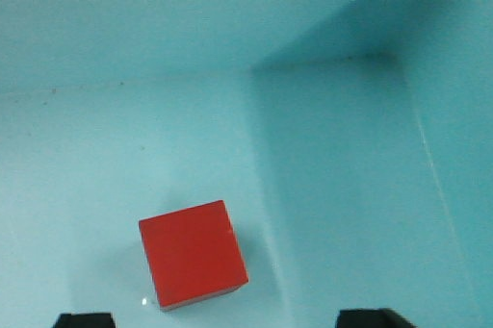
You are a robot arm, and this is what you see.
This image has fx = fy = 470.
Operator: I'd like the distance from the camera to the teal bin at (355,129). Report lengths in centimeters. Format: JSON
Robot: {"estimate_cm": 25.5}
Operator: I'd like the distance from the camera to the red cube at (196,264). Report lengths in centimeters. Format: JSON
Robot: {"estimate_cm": 18.8}
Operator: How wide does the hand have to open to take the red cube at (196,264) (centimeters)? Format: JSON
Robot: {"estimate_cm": 3.6}
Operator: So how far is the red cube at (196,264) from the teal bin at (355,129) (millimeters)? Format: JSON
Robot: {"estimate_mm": 125}
